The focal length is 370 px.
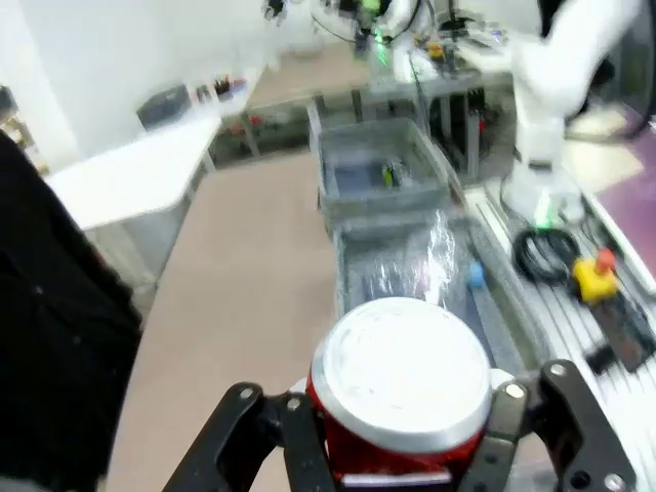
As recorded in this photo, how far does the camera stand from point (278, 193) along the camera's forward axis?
80.5cm

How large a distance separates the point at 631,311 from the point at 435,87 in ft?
4.836

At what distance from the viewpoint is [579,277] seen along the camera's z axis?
0.605m

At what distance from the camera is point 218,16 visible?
7.892 feet

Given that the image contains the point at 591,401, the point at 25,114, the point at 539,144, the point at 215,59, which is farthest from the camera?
the point at 215,59

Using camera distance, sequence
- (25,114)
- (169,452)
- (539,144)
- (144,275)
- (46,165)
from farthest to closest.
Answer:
1. (144,275)
2. (46,165)
3. (25,114)
4. (539,144)
5. (169,452)

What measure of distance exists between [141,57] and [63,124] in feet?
3.153

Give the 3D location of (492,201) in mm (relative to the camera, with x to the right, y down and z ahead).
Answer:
(413, -126, 867)

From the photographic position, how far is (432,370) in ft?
0.305

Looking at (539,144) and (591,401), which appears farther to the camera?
(539,144)

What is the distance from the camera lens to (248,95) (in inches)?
66.87

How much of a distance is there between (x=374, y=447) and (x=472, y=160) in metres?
2.073

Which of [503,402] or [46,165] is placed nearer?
[503,402]

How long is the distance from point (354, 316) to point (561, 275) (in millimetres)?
713

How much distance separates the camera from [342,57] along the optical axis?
1919 mm

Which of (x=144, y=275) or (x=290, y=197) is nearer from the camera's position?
(x=290, y=197)

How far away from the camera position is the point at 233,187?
0.865 metres

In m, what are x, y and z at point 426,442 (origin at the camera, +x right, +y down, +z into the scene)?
(0.024, 0.046, 0.079)

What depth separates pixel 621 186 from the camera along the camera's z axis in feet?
2.339

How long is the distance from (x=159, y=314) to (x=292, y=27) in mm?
2650

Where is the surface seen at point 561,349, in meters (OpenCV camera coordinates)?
(0.413, 0.172, 0.553)

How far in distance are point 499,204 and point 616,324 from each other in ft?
1.476

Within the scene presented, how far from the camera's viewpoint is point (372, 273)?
1.781 feet
